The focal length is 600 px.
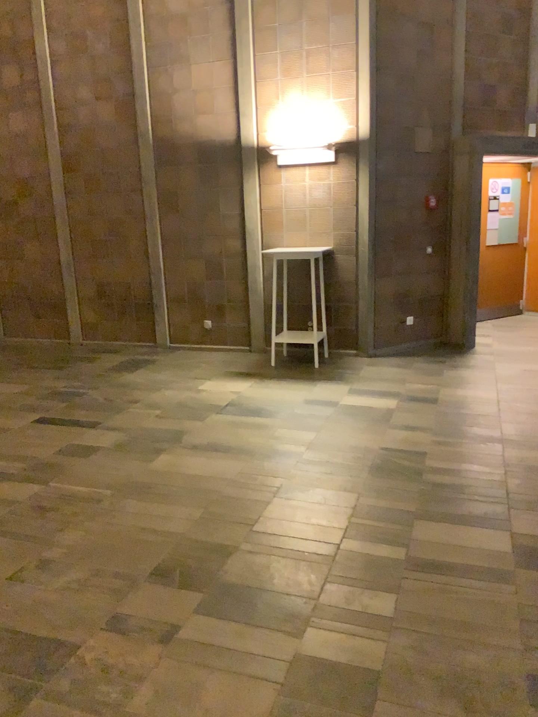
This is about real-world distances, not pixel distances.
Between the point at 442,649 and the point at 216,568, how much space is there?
100 centimetres

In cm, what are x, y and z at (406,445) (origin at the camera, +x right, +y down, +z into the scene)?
(92, 63, 394)

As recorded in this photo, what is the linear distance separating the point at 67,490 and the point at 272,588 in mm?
1526

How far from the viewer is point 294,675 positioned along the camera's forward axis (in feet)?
6.59

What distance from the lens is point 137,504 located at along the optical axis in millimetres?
3234

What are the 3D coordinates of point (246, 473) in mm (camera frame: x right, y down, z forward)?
(-128, 741, 3592)

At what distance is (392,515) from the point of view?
3037mm

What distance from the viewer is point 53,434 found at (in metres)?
4.35

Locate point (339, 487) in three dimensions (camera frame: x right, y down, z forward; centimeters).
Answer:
(40, 78, 337)

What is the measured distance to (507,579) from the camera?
2467mm

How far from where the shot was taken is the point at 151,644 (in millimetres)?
2160

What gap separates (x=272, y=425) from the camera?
4383 mm

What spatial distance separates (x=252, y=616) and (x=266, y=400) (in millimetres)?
2734

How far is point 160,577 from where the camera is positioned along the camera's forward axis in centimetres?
257

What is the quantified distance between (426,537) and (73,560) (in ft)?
5.38

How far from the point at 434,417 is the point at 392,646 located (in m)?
2.52

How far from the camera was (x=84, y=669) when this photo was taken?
2057mm
